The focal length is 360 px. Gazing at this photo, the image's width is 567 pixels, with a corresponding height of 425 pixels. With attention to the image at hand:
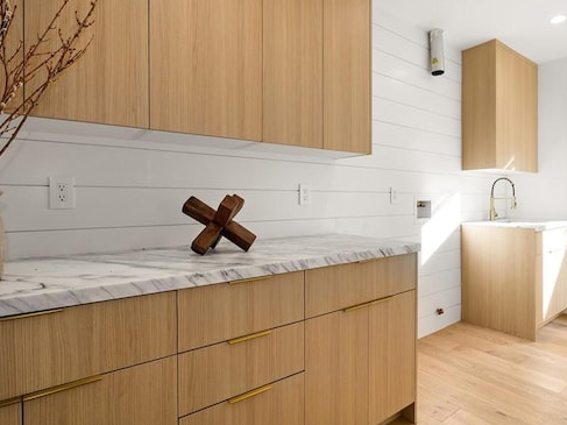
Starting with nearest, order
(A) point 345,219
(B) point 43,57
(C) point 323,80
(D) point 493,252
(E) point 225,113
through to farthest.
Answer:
(B) point 43,57 → (E) point 225,113 → (C) point 323,80 → (A) point 345,219 → (D) point 493,252

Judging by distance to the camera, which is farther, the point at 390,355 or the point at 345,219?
the point at 345,219

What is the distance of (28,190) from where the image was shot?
141 centimetres

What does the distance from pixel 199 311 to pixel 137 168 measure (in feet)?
2.58

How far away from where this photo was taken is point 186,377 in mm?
1121

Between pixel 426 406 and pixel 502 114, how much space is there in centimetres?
243

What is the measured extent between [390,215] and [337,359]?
1391mm

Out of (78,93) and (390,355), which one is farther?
(390,355)

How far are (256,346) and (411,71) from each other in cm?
242

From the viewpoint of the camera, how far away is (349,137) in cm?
189

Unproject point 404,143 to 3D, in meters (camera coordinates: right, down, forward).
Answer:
(0.94, -0.53, 2.68)

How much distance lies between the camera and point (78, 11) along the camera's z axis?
1.22 metres

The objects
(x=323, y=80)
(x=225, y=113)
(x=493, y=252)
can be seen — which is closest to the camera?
(x=225, y=113)

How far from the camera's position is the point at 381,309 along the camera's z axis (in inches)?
64.2

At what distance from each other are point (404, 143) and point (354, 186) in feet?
2.15

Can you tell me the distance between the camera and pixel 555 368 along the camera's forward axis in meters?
2.20

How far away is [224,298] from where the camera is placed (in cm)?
118

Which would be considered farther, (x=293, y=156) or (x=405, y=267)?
(x=293, y=156)

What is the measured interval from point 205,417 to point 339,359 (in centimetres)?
57

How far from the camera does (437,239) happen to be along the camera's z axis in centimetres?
291

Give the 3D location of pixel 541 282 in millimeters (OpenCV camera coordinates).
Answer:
(2063, 558, 2672)

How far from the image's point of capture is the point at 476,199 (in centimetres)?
330

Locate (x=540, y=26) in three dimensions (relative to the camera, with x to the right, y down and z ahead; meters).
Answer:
(2.03, -1.47, 2.59)
